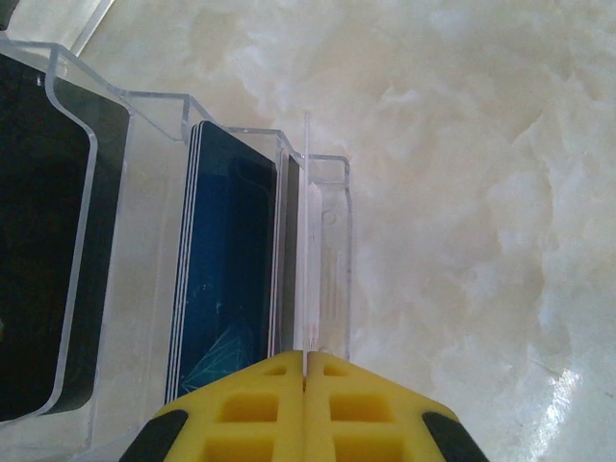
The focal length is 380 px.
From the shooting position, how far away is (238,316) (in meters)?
0.116

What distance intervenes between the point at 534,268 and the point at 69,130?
18.4 centimetres

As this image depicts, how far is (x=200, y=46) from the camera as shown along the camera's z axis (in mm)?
197

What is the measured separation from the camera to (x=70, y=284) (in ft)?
0.312

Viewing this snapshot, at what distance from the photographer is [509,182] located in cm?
17.6

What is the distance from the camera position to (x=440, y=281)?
0.554 feet

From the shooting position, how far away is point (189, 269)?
10.1 centimetres

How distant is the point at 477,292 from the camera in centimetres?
16.7

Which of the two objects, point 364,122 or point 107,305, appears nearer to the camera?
point 107,305

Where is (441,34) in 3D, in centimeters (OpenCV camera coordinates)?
(7.2, -10.3, 19.2)

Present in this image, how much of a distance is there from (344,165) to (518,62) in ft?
0.339

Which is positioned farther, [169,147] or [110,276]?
[169,147]

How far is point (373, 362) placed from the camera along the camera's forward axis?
0.537 feet

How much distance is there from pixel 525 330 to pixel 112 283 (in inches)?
6.44

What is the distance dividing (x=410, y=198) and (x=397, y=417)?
0.421ft

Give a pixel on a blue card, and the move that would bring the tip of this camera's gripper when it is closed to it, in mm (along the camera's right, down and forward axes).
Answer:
(226,269), offset (-23, -24, 20)

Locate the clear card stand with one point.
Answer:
[337, 241]

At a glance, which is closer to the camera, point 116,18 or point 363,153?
point 363,153

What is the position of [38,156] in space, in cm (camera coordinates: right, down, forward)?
(-6.5, -1.9, 9.3)
